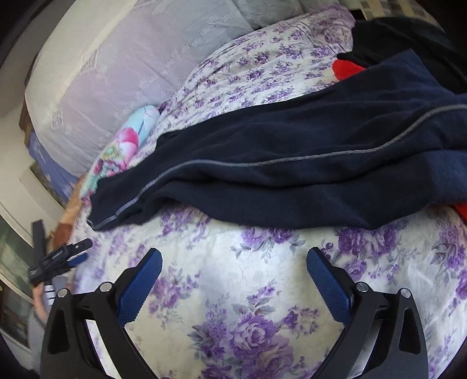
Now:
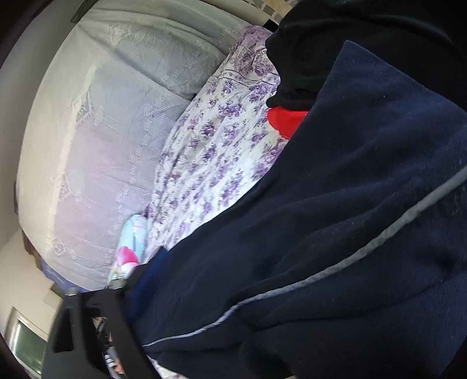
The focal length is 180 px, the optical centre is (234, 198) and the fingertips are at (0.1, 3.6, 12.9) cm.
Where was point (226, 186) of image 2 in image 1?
[275, 93]
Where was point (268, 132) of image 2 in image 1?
[324, 76]
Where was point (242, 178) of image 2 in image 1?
[292, 92]
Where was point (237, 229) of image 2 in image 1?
[287, 113]
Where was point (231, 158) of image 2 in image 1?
[282, 80]
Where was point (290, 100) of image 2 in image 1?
[358, 59]
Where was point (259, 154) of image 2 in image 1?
[312, 83]
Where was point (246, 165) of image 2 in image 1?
[299, 86]
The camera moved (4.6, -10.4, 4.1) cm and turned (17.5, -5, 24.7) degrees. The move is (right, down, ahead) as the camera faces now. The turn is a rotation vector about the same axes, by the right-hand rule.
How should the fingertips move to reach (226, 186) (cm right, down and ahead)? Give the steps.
In image 1: (275, 93)
Lens distortion: too large to triangulate
Estimated depth ≈ 30.3 cm
Right of the camera = (x - centre x) * depth / focal length = (226 - 234) * 30.3 / 180 = -1.3 cm
Down from the camera = (y - centre y) * depth / focal length = (186 - 198) * 30.3 / 180 = -2.0 cm
Offset = (right, down, depth) - fingertips = (-1.3, -2.0, 30.3) - (0.1, 3.6, 12.9) = (-1.4, -5.6, 17.4) cm
Between the fingers? no
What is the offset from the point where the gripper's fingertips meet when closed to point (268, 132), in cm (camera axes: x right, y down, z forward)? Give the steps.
In image 1: (324, 76)
Lens distortion: too large to triangulate
Estimated depth ≈ 27.4 cm
Right of the camera ≈ 5.5 cm
Down from the camera ≈ -10.6 cm
Offset = (right, down, depth) - fingertips = (5.5, -10.6, 27.4) - (0.1, 3.6, 12.9) = (5.4, -14.2, 14.5) cm
Between the fingers? no
